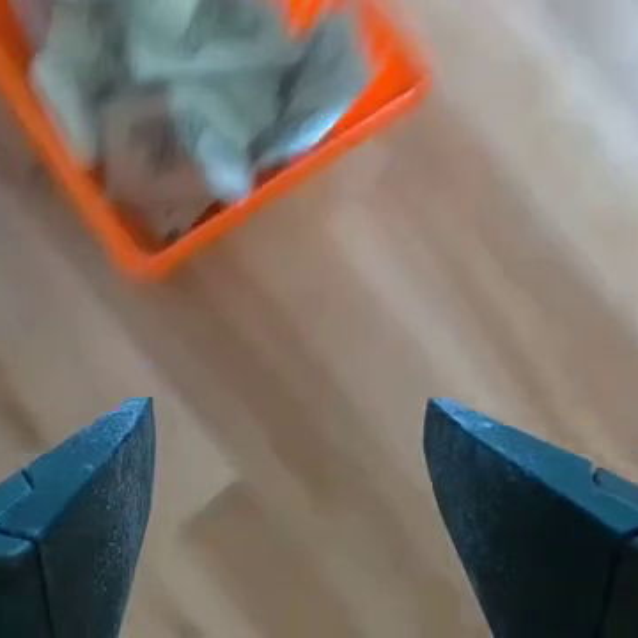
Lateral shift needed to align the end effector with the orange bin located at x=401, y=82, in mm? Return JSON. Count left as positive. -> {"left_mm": -40}
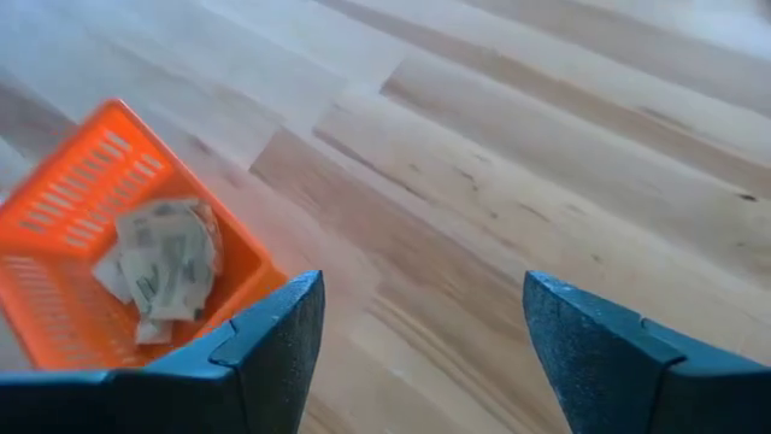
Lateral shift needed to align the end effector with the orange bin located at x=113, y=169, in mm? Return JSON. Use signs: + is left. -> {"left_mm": 184}
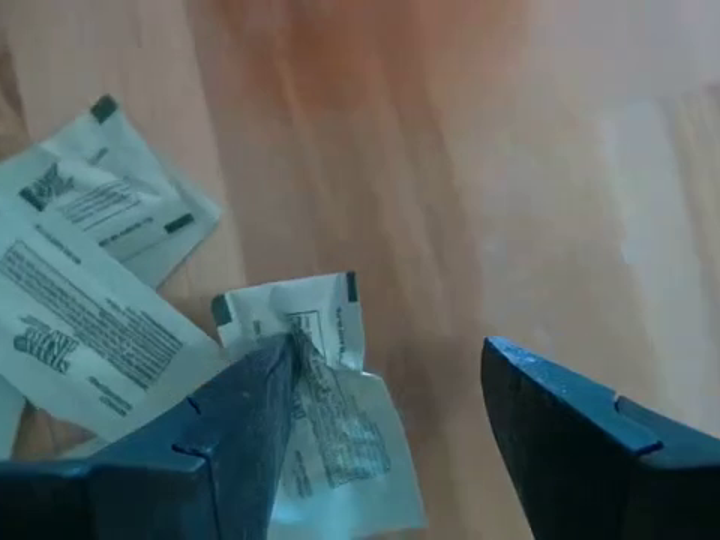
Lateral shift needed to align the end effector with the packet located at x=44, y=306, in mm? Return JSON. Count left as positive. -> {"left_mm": 79}
